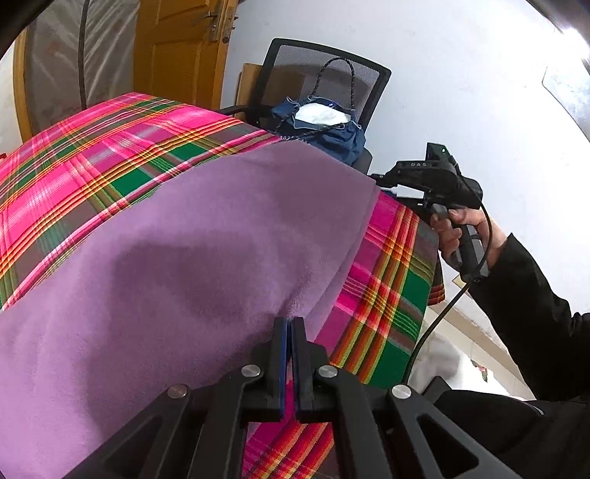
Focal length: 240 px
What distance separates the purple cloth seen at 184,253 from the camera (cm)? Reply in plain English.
It's about 13.7 centimeters away.

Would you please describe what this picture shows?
A gripper's dark jaws reach over a folded purple cloth on a plaid-covered table, while a person's hand holds a black handheld gripper at the cloth's far edge, near an office chair with a blue bag on it.

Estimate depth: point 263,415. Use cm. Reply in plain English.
5.8 centimeters from the camera.

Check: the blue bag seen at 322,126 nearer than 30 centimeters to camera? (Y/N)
N

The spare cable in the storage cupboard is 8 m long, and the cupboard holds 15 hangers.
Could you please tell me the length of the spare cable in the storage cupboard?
8 m

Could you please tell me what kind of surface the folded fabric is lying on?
A table with a plaid cover

